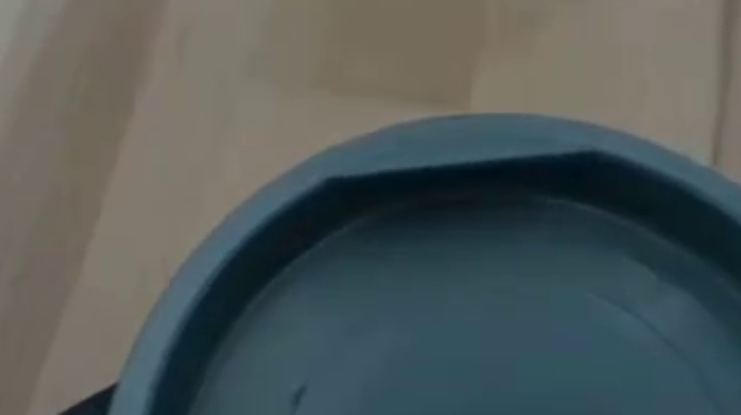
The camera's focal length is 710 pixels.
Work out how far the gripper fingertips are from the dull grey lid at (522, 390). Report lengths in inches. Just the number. 1.5
